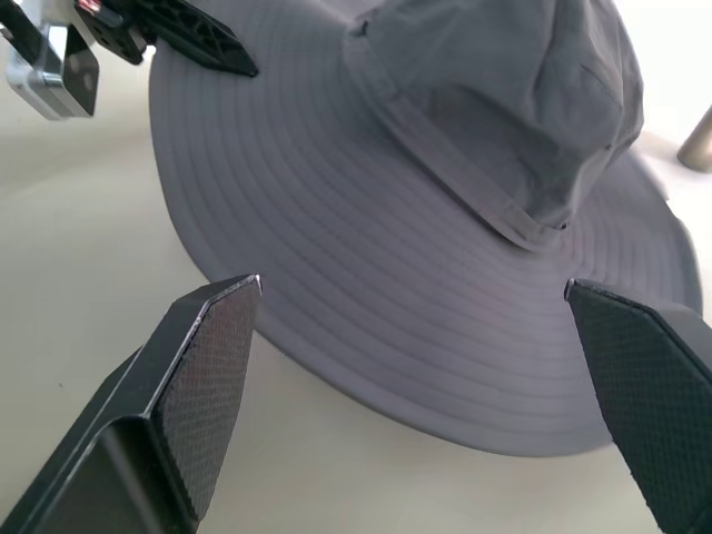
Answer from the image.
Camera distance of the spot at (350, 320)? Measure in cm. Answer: Estimated at 14.1 cm.
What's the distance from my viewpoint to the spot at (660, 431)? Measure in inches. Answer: Estimated at 2.7 in.
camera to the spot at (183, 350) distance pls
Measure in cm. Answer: 6.4 cm, roughly.
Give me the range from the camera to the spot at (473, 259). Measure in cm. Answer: Maybe 17.4 cm.
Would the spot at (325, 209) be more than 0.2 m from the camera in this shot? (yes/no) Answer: no
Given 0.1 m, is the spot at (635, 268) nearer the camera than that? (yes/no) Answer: no
